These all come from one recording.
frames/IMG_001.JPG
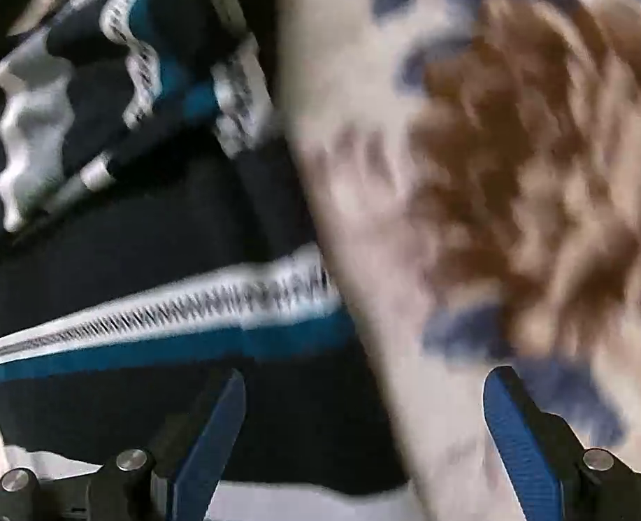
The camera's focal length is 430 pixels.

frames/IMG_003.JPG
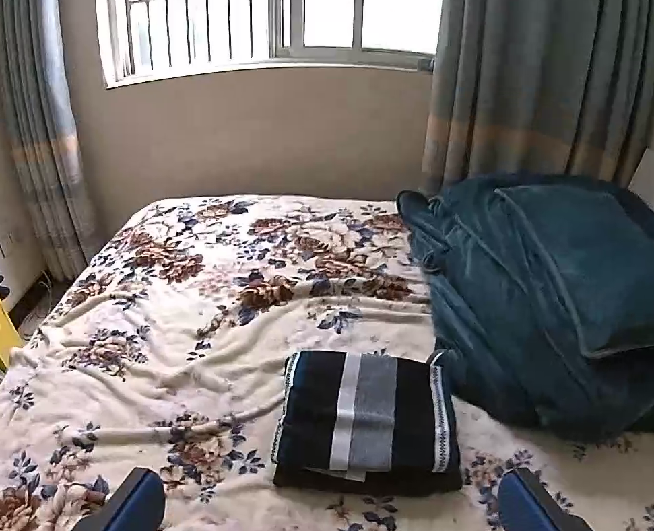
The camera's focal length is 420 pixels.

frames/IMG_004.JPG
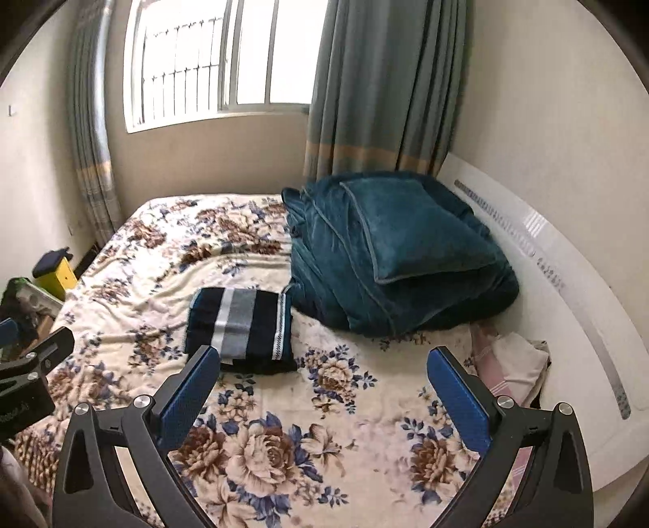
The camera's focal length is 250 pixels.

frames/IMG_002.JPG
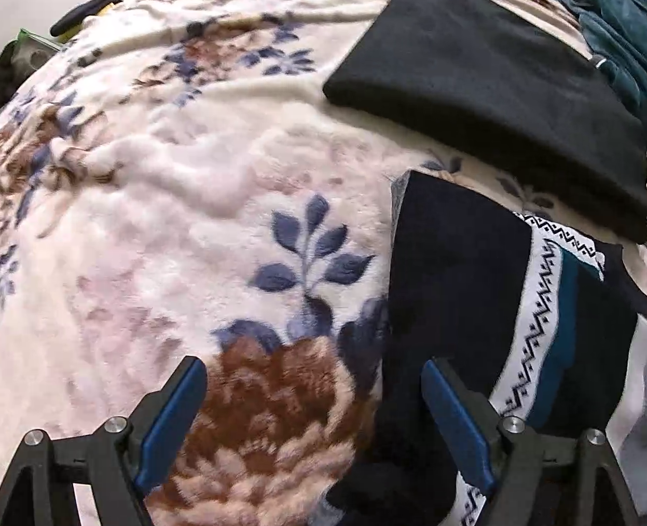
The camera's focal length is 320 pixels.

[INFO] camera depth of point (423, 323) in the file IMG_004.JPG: 72 cm
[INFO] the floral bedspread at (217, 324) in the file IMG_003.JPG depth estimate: 87 cm
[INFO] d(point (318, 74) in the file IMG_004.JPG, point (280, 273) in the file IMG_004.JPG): 112 cm
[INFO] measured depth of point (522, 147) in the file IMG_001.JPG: 16 cm
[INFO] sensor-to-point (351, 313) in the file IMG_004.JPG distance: 66 cm
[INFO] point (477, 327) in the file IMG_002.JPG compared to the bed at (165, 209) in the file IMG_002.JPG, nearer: point (477, 327) in the file IMG_002.JPG
